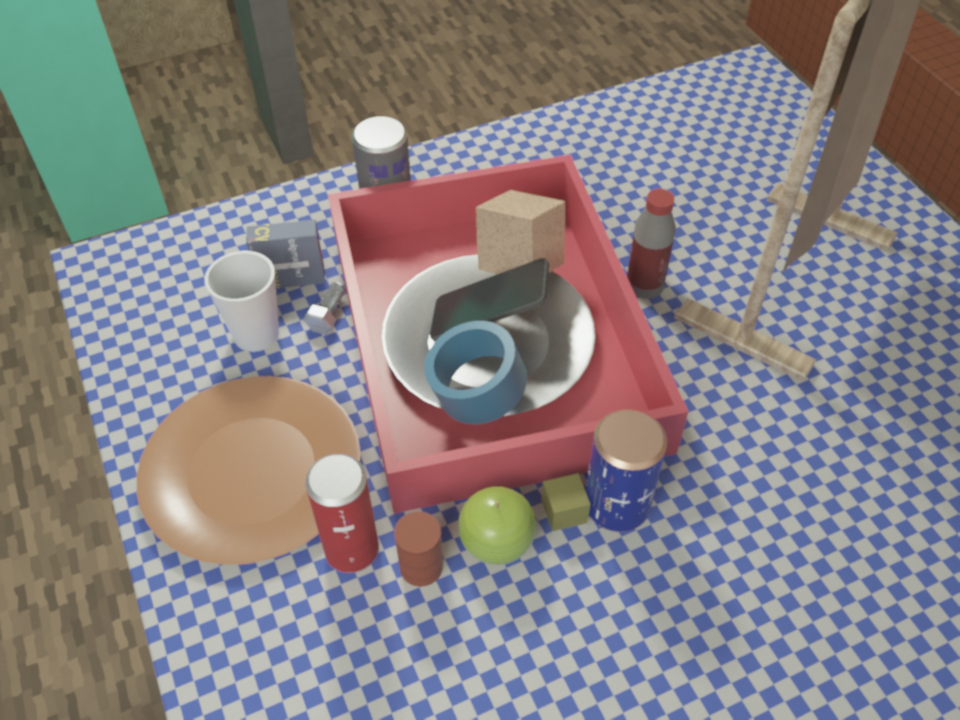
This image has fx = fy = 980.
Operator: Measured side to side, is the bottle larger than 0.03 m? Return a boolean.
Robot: true
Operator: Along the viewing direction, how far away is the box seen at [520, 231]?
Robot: 1.073 m
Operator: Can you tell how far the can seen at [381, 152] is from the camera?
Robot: 1.140 m
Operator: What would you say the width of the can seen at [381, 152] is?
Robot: 0.065 m
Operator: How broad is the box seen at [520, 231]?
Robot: 0.099 m
